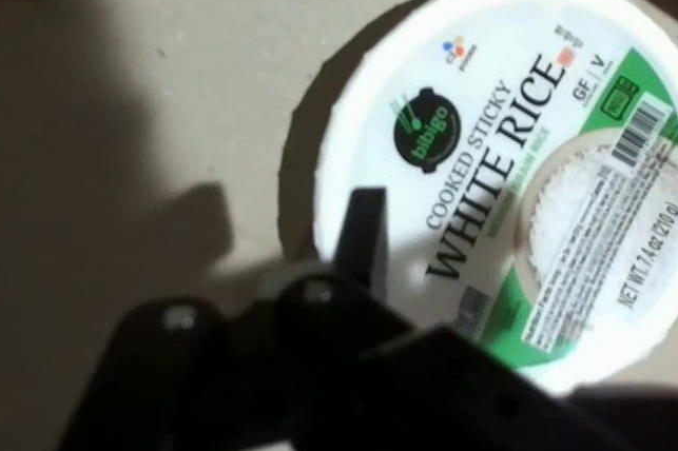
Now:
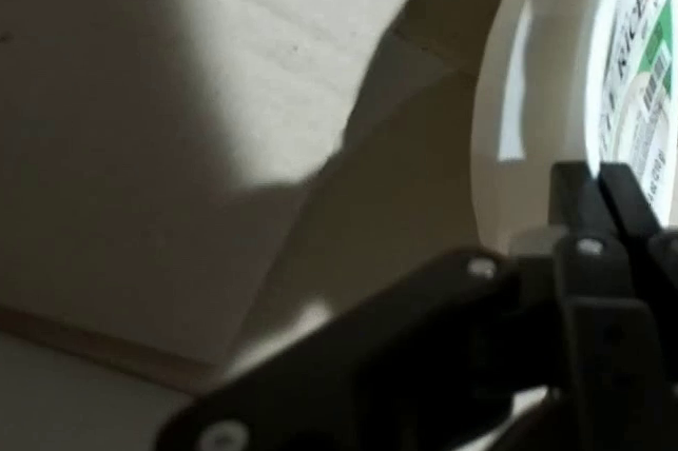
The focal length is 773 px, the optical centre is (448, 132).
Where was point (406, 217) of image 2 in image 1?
hidden
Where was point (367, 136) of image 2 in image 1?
hidden
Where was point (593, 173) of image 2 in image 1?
moved
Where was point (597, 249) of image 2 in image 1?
on the gripper
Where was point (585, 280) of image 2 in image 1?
on the gripper
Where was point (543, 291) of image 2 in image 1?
on the gripper
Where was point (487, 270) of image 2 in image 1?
on the gripper
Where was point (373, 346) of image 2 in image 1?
on the gripper
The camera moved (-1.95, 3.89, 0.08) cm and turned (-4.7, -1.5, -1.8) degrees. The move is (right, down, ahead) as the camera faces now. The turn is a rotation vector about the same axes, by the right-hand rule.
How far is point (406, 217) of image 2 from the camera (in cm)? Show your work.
Same point in image 1: hidden, so can't triangulate
Depth ≈ 25.4 cm
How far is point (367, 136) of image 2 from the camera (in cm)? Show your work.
Same point in image 1: hidden, so can't triangulate
Depth ≈ 24.7 cm
